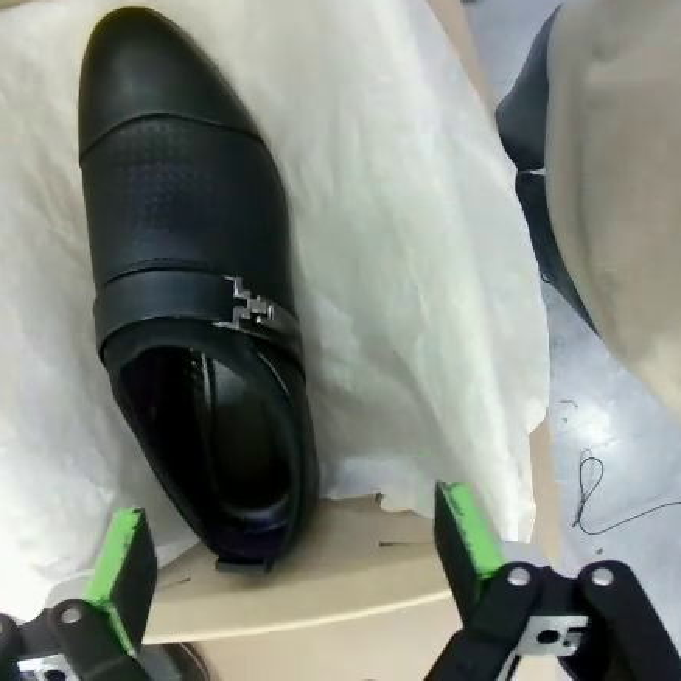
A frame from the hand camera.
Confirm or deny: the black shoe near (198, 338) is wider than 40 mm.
Yes.
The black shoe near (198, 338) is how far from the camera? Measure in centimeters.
20.8 cm.
